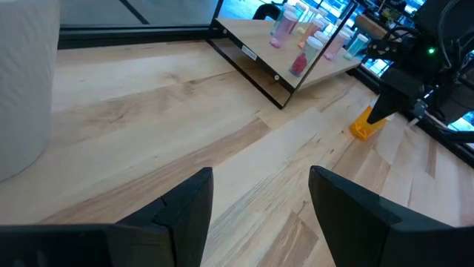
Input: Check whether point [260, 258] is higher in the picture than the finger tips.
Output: no
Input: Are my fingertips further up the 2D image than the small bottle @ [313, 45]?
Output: no
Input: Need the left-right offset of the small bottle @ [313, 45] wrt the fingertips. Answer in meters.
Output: right by 0.103 m
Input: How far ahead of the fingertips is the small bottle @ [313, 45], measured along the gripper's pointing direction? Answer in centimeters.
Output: approx. 29.6 cm
